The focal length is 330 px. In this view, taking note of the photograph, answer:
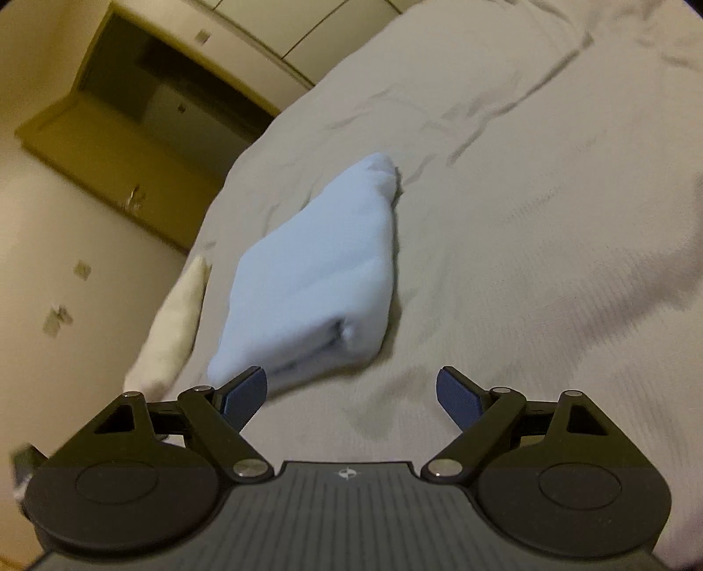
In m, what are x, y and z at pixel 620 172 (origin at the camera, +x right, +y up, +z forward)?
(0.149, 0.074, 0.130)

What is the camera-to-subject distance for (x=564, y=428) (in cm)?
6.4

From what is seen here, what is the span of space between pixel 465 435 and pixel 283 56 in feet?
7.17

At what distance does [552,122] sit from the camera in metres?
0.19

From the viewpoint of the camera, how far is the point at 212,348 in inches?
18.08

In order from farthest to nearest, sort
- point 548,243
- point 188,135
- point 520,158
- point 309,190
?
point 188,135, point 309,190, point 520,158, point 548,243

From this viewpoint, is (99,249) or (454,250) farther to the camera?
(99,249)

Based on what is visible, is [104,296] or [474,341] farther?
[104,296]

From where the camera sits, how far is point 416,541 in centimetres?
4.0

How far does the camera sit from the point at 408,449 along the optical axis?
158 millimetres

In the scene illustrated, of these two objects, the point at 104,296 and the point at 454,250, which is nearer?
the point at 454,250

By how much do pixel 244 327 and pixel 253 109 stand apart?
10.235 feet

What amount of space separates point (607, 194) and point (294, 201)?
0.46m

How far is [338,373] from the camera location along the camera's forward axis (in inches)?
8.90

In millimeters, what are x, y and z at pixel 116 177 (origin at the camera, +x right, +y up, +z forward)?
(-1418, 755, 1485)

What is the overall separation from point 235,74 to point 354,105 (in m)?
1.63

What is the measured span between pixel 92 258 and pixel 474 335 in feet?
6.17

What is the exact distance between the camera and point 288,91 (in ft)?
5.65

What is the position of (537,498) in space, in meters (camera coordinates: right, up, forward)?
(0.032, -0.035, 0.045)

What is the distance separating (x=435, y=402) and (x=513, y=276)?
76mm

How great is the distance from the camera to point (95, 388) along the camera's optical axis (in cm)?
113.7

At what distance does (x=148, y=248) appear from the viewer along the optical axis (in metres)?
1.61

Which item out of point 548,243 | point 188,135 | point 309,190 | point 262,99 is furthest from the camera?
point 188,135
